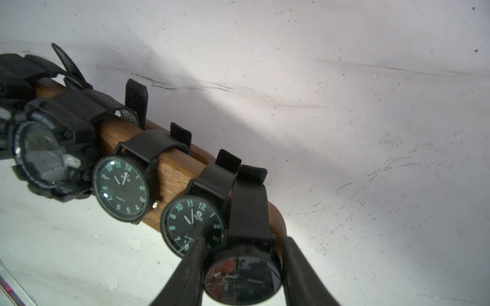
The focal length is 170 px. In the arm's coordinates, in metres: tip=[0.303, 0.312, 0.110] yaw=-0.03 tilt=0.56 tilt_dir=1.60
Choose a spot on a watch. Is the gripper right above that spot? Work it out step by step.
Watch: at (242, 277)
Spot straight below the gripper: (242, 247)
Error right in the image ≈ 0.000 m
Error up in the image ≈ -0.007 m
Image right, in the arm's axes = (cos(yaw), sin(yaw)) = (cos(-0.03), sin(-0.03)) = (1.000, -0.030)
Image up, in the arm's axes = (-sin(yaw), cos(yaw)) = (0.030, 1.000)
Move = error right * image right + error up * image up = 0.000 * (1.000, -0.030) + (-0.007) * (0.030, 1.000) = (0.000, -0.007) m
Goal = tip + move = (0.303, 0.312) + (0.000, -0.007) = (0.303, 0.305) m
Length of the move = sqrt(0.000^2 + (-0.007)^2) = 0.007 m
Lined up (within 0.02 m)? 0.007 < 0.02, so yes
